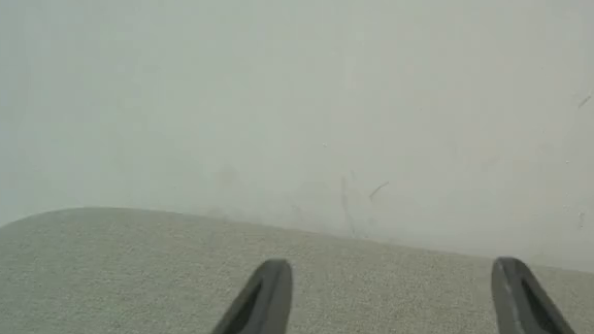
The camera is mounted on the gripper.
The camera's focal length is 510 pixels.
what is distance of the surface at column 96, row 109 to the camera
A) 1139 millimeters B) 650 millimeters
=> B
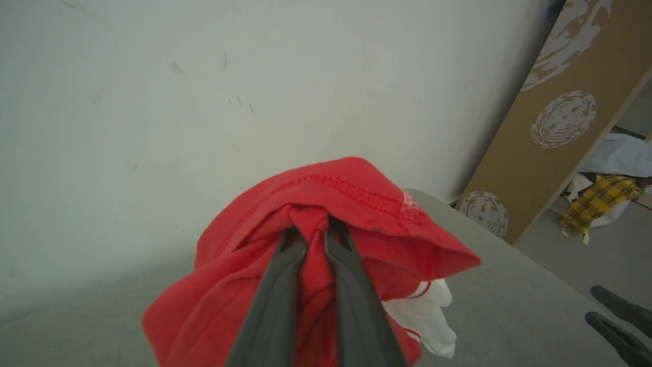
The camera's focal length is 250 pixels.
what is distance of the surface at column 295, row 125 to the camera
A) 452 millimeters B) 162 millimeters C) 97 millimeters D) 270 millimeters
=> A
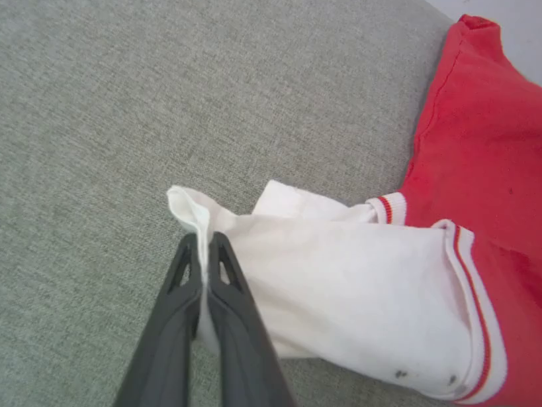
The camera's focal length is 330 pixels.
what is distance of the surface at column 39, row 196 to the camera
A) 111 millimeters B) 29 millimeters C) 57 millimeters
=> A
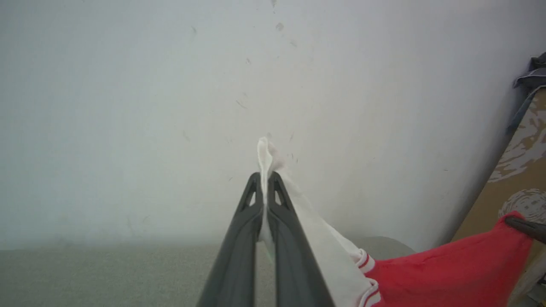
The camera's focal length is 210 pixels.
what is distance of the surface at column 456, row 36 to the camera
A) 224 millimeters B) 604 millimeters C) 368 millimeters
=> B
